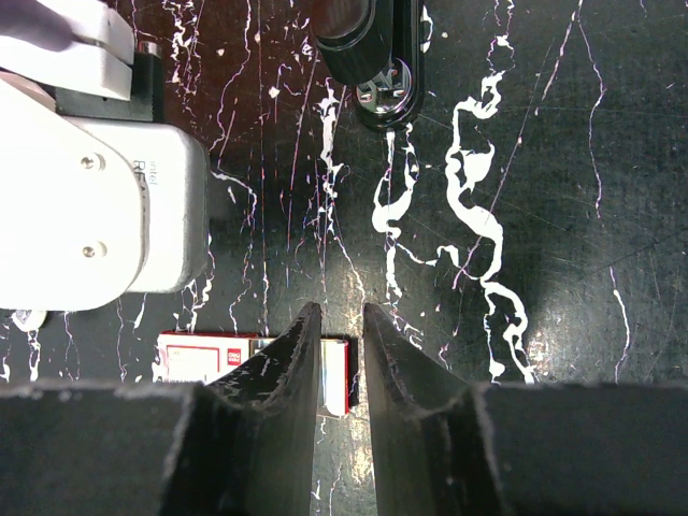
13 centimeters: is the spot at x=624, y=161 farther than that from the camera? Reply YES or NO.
YES
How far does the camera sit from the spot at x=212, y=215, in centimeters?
about 26.1 centimeters
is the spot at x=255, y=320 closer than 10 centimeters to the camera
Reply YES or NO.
NO
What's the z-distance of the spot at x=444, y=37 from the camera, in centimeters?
about 20.9 centimeters
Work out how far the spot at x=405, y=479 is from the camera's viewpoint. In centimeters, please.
about 5.9 centimeters
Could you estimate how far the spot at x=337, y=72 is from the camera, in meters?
about 0.174 meters
